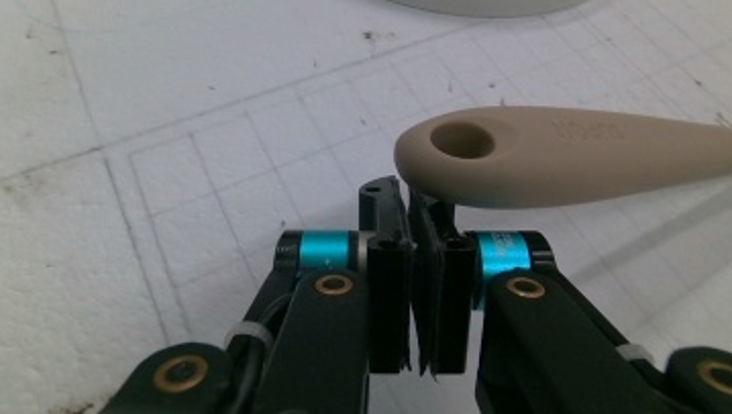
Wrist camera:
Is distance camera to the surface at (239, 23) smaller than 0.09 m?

No

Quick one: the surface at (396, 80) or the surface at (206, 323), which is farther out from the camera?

The surface at (396, 80)

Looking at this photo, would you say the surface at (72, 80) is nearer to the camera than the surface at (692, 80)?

Yes

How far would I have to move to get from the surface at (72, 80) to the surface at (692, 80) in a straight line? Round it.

About 0.24 m

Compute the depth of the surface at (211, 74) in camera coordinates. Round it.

About 0.16 m

